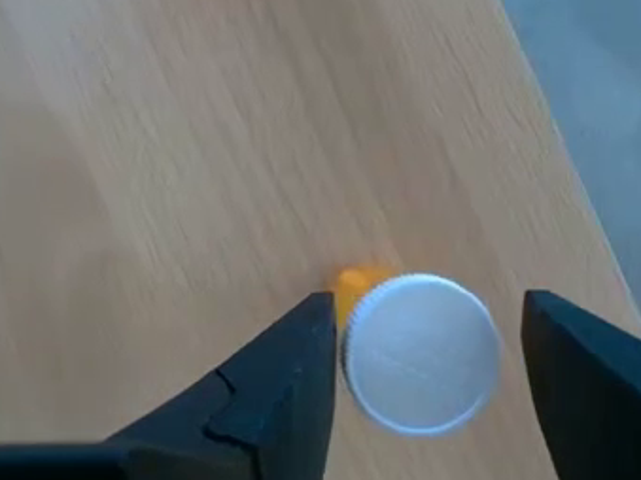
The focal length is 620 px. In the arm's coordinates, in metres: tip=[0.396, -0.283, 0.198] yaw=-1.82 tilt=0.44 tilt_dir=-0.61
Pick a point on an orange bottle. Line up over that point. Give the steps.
Orange bottle: pixel (415, 350)
Spot straight below the gripper: (439, 314)
Gap right in the image: about -0.007 m
Gap up in the image: about -0.005 m
Image right, in the arm's axes = (cos(yaw), sin(yaw)) = (cos(-1.82), sin(-1.82)) = (-0.247, -0.969)
Image up, in the arm's axes = (-sin(yaw), cos(yaw)) = (0.969, -0.247)
Move = gap right * image right + gap up * image up = -0.007 * (-0.247, -0.969) + (-0.005) * (0.969, -0.247) = (-0.003, 0.008) m
Goal = tip + move = (0.396, -0.283) + (-0.003, 0.008) = (0.393, -0.275) m
Length of the move = sqrt((-0.003)^2 + 0.008^2) = 0.009 m
Lined up before moving (within 0.02 m)? 0.009 < 0.02, so yes
